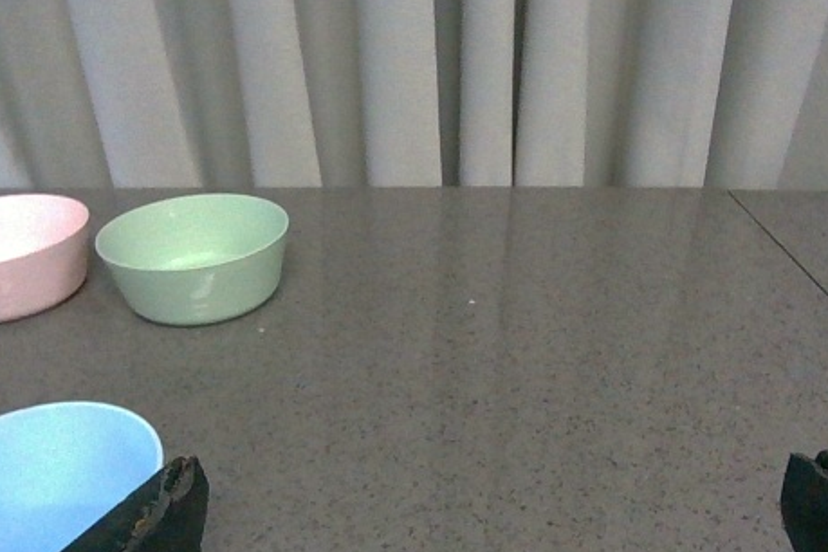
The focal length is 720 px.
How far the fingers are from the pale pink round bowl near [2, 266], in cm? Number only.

40.6

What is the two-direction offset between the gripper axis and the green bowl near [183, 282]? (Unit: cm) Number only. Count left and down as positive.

+14.2, +12.1

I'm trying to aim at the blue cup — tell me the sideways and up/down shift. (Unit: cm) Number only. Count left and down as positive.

+14.8, +10.5

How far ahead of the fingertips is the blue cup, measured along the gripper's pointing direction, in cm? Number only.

10.3

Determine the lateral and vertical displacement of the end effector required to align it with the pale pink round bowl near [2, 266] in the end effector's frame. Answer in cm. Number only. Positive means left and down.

+25.1, +11.7

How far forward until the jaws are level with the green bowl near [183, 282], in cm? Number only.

28.5

